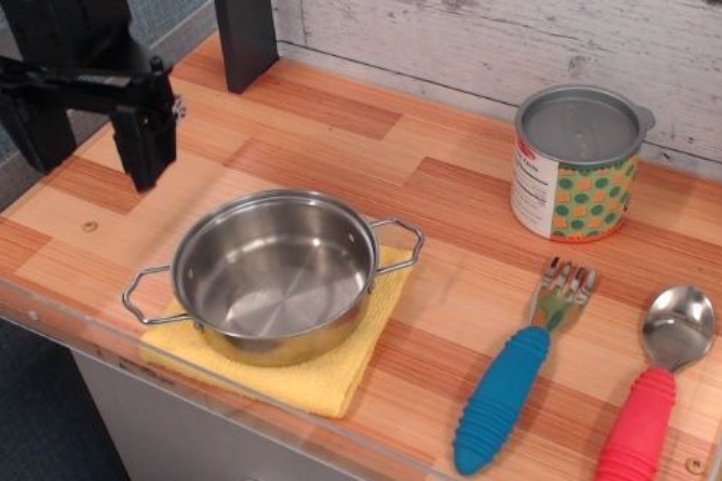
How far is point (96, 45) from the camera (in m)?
0.39
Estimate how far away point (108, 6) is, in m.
0.39
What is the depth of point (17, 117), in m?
0.41
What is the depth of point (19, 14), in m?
0.37
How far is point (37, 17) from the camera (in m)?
0.36
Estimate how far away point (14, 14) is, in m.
0.37
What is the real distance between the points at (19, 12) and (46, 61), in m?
0.02
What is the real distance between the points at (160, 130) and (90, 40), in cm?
5.3
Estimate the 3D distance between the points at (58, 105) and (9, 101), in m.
0.02
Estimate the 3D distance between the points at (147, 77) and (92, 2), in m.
0.04
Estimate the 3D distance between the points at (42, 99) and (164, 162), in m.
0.06
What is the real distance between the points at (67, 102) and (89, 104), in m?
0.01
